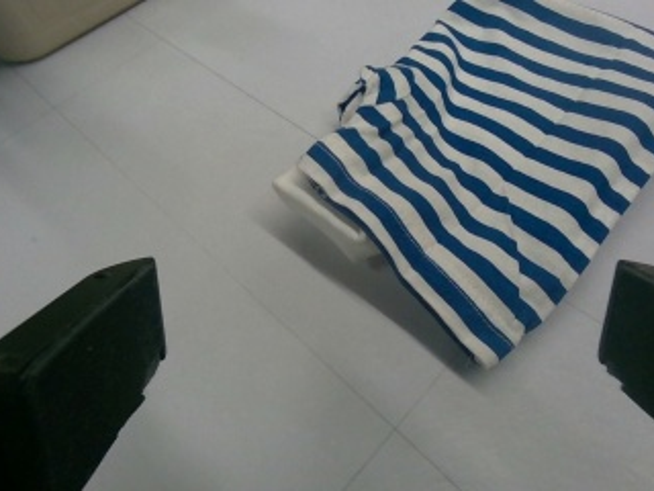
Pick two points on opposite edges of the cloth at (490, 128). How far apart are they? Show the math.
Real size ≈ 14.0 cm
Edges: (401, 57), (612, 226)
Size in pixels = √((612 - 401)² + (226 - 57)²) = 270 px
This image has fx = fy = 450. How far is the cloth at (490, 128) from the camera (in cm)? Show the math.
Depth = focal length · real size / size in pixels = 450 · 14.0 / 270 = 23.3 cm
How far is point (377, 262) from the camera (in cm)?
21.6
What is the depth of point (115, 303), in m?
0.074
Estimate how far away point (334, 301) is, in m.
0.208
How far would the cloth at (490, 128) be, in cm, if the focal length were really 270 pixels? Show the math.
Depth = focal length · real size / size in pixels = 270 · 14.0 / 270 = 14.0 cm
